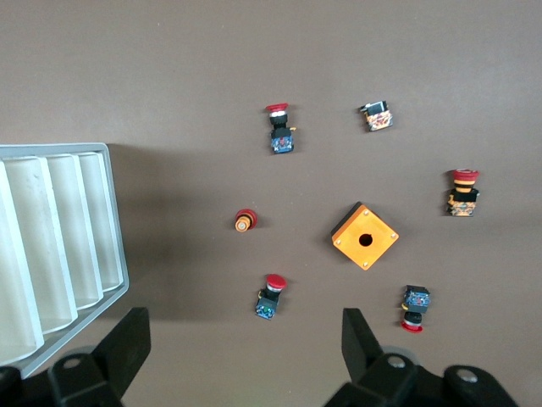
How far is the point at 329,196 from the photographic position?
57.5 cm

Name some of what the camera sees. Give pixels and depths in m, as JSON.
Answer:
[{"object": "white ribbed tray", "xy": [51, 246], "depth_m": 0.476}]

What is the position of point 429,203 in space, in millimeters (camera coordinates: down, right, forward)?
(-7, 269, 561)

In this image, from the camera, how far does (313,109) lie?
54.6 cm

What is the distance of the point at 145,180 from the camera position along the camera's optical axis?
60.0 cm

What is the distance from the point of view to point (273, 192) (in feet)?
1.911

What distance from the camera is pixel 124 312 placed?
66.2 centimetres

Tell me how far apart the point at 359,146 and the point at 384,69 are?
126mm

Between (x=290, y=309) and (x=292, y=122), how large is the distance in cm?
34.5

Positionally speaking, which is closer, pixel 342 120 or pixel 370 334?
pixel 370 334

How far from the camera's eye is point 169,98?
1.854 ft

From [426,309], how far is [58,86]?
761 millimetres

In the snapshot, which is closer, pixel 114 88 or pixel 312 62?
pixel 312 62

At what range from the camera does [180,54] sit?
0.548 m

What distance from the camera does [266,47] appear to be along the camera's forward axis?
533mm

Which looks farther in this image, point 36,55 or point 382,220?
point 36,55

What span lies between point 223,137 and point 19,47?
0.391 m

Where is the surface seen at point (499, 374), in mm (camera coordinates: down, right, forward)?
(315, 427, 615)
